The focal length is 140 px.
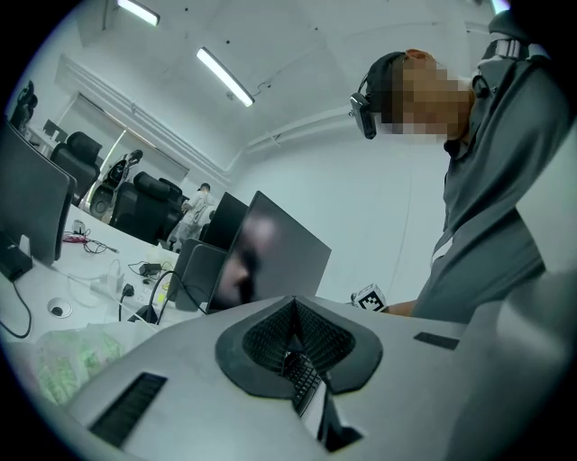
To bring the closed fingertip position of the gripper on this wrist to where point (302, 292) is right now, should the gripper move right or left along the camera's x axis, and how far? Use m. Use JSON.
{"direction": "right", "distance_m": 0.052}

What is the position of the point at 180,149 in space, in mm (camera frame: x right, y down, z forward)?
(-2164, -1588, 2029)

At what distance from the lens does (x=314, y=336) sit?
77 millimetres

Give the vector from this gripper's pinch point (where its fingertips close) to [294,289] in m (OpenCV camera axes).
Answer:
(0.010, 0.209, 0.459)

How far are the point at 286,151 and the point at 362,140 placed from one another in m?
1.385

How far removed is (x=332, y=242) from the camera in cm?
122.2

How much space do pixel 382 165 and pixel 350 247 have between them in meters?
0.952

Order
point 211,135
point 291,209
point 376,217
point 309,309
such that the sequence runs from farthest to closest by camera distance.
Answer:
point 211,135 → point 291,209 → point 376,217 → point 309,309

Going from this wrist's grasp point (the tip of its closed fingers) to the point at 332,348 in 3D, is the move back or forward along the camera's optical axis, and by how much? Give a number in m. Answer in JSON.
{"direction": "back", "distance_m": 0.048}

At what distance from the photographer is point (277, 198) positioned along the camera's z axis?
6.309ft

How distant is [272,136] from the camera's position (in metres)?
2.219

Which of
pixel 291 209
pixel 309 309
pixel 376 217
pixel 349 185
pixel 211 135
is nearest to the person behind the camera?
pixel 309 309

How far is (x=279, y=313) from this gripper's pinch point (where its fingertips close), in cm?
3.0

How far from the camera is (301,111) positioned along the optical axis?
1.844 metres

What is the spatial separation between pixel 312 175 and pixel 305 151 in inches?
24.32

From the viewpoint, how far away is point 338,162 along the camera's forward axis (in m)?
1.542

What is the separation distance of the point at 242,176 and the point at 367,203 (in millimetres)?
2775

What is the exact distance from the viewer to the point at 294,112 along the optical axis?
190.8 centimetres

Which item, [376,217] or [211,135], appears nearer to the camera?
[376,217]

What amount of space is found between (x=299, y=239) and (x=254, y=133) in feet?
9.850

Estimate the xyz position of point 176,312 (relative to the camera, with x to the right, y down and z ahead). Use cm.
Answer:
(-37.0, 27.1, 32.4)

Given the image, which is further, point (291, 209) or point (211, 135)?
point (211, 135)

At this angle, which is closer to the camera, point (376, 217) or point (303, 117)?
point (376, 217)

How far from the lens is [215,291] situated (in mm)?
307

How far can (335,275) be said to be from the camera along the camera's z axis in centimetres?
108.7

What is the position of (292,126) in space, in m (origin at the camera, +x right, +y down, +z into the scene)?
(0.037, -1.653, 1.862)

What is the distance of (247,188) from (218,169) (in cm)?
83.8
